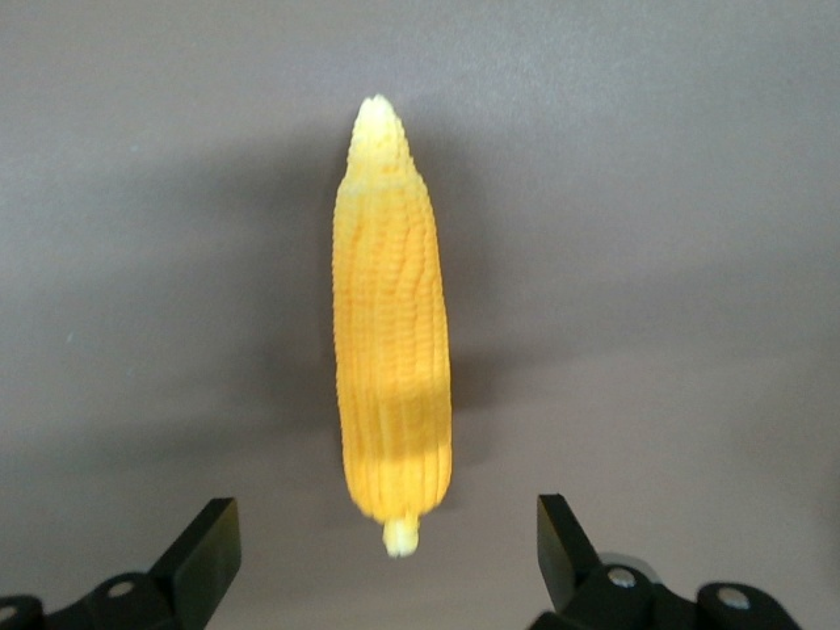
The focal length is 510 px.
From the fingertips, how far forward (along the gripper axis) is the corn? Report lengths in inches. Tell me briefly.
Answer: Something like 1.9 in.
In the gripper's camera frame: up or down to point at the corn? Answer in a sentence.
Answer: The answer is up.
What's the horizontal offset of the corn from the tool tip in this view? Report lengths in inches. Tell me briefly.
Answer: Should be 0.1 in left.
